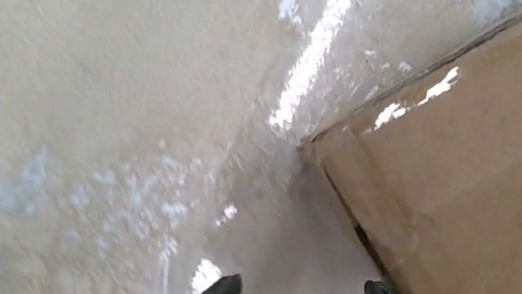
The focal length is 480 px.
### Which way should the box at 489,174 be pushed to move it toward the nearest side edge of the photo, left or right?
right

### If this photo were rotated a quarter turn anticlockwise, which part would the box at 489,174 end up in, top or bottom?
top

